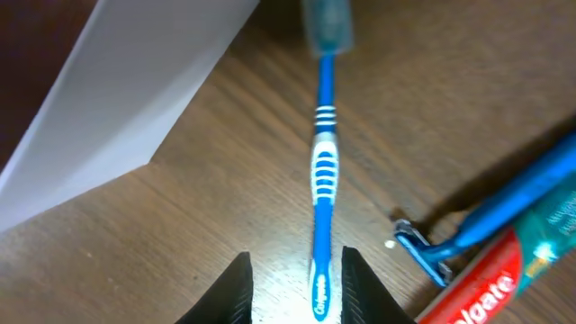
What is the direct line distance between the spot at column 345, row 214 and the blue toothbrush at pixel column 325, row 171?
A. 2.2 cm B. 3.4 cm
B
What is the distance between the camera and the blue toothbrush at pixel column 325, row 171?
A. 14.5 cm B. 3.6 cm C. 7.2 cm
A
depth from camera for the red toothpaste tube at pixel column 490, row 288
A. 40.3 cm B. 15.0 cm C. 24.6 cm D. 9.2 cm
B
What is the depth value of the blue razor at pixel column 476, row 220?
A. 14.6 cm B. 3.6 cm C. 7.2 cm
A
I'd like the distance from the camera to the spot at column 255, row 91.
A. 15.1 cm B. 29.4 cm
A
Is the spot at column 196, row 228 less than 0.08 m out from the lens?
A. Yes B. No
B
